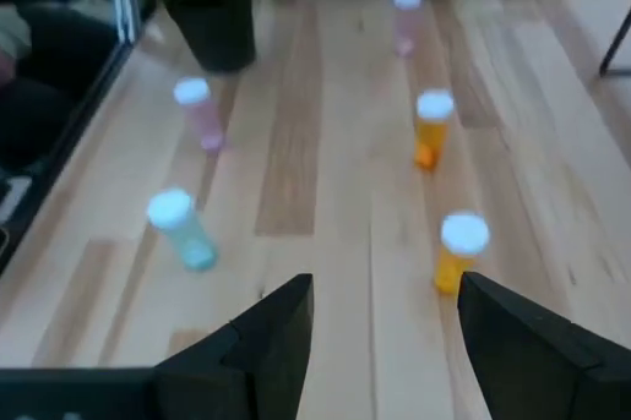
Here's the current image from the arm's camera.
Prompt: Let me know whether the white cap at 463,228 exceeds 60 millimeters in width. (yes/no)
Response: No

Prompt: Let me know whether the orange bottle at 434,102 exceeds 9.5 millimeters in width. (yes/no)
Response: Yes

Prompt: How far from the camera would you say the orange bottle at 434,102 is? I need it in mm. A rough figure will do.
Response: Approximately 294 millimeters

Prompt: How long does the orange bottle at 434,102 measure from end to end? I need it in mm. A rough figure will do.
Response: Approximately 65 millimeters

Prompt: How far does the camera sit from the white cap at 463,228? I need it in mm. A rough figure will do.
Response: Approximately 227 millimeters

